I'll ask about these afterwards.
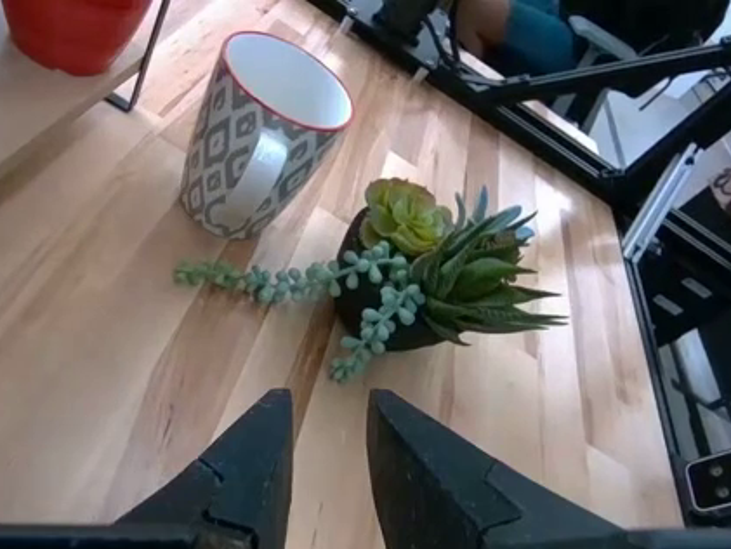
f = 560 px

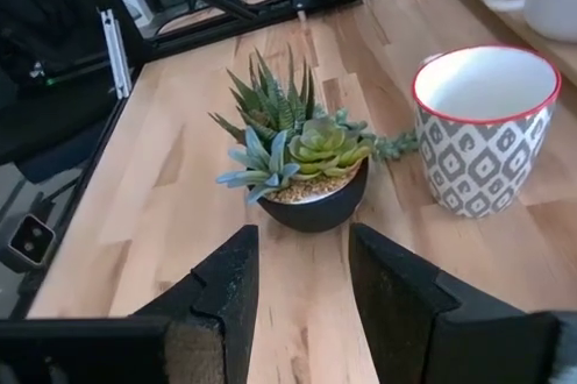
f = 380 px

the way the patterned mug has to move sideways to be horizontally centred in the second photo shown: left.
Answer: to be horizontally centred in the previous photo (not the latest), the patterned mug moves right.
